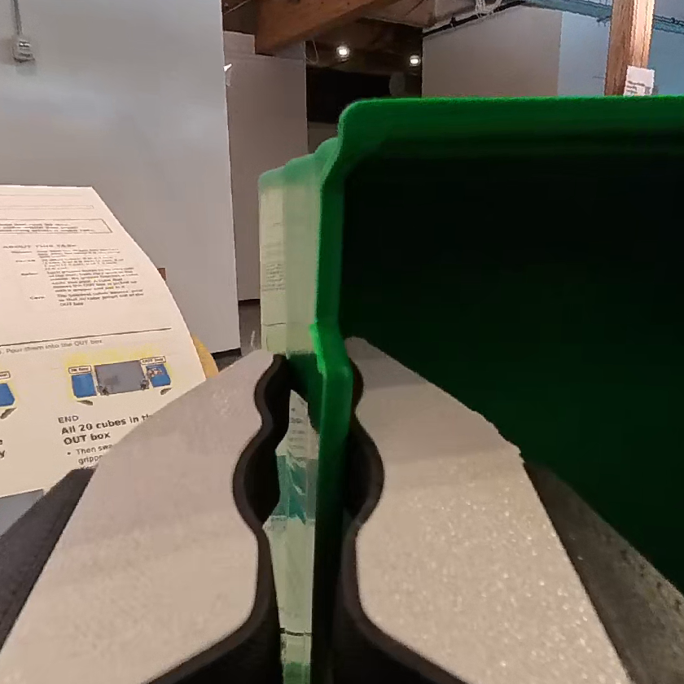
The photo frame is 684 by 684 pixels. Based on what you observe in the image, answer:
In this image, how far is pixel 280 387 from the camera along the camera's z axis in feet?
0.390

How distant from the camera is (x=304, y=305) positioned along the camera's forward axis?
11.7 centimetres

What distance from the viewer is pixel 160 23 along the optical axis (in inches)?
180.47

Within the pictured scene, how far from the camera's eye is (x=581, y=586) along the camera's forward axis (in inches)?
2.94

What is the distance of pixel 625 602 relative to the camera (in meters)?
0.073

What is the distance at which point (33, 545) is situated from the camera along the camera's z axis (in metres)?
0.077

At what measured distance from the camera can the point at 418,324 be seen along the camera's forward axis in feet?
0.677

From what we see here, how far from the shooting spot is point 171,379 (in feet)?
1.316

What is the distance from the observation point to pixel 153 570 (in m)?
0.074
